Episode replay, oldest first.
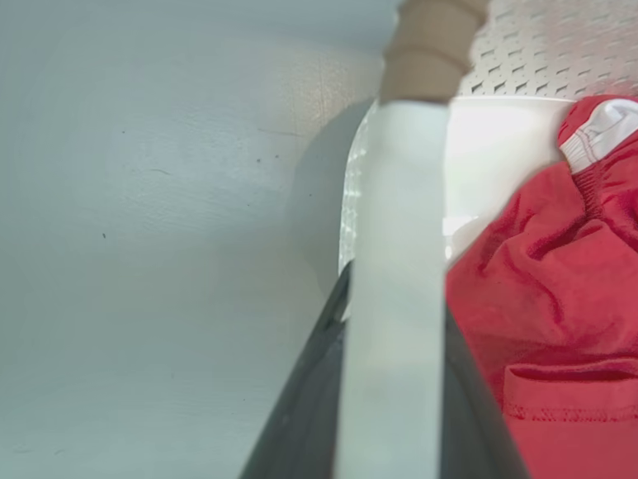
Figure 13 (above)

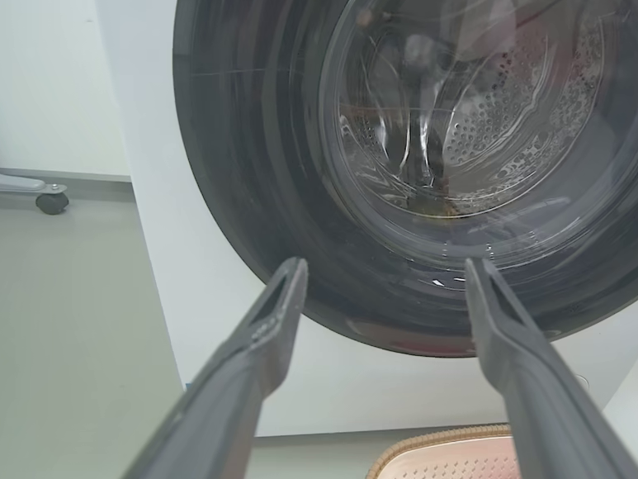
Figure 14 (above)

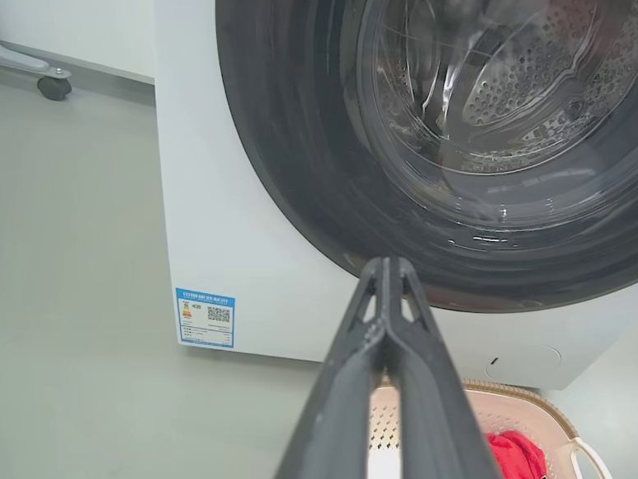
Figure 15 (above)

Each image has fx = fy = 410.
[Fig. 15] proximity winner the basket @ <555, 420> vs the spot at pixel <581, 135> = The spot at pixel <581, 135>.
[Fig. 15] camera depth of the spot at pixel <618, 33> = 29 centimeters.
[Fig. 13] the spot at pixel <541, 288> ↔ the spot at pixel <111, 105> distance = 20 centimeters.
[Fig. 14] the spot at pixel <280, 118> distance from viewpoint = 29 centimeters.
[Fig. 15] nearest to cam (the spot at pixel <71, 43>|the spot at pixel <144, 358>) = The spot at pixel <144, 358>.
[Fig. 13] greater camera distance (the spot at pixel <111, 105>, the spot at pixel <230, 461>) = The spot at pixel <230, 461>.
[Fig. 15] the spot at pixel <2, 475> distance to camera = 44 centimeters.
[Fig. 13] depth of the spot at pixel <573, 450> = 15 centimeters.
